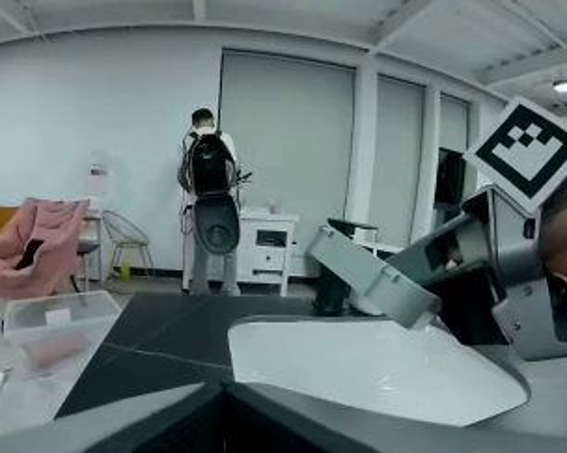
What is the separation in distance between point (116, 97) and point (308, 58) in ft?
7.320

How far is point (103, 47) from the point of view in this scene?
245.6 centimetres

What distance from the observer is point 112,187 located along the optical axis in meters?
2.610

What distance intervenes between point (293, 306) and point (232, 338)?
0.636ft

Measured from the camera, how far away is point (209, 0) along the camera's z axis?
244.8 cm

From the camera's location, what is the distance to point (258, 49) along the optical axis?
295.0 centimetres

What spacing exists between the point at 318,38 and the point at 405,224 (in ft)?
8.364

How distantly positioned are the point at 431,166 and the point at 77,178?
4.235m

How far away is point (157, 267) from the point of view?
282.2 centimetres

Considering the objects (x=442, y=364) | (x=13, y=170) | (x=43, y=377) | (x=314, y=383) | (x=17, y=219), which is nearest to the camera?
(x=314, y=383)

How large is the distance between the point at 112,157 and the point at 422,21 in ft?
11.779

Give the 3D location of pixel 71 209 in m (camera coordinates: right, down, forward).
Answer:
(-1.661, -0.163, 1.835)

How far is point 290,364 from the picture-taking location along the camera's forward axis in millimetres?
372

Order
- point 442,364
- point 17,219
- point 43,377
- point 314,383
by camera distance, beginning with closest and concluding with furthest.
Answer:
point 314,383
point 442,364
point 43,377
point 17,219

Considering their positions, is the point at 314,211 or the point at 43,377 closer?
the point at 43,377

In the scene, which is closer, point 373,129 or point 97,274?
point 97,274

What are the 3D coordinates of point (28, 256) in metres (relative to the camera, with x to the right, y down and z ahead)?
(-1.807, 0.190, 1.496)

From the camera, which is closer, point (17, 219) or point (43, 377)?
point (43, 377)

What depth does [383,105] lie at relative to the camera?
11.415 ft

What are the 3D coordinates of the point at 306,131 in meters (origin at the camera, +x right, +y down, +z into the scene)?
(0.292, -1.116, 3.294)

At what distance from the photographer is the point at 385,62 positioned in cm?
328.4

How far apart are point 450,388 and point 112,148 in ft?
10.510

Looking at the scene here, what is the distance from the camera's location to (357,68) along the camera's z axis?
10.909 ft
